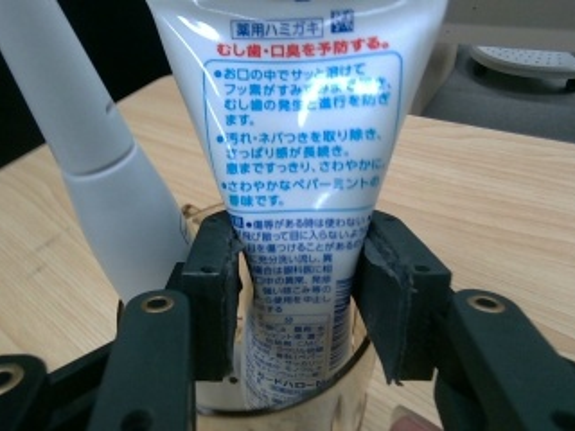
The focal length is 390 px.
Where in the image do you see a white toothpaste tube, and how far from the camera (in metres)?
<293, 115>, 0.076 meters
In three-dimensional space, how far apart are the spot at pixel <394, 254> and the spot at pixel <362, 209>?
0.011 meters
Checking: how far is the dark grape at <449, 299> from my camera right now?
I don't see any dark grape in this image.
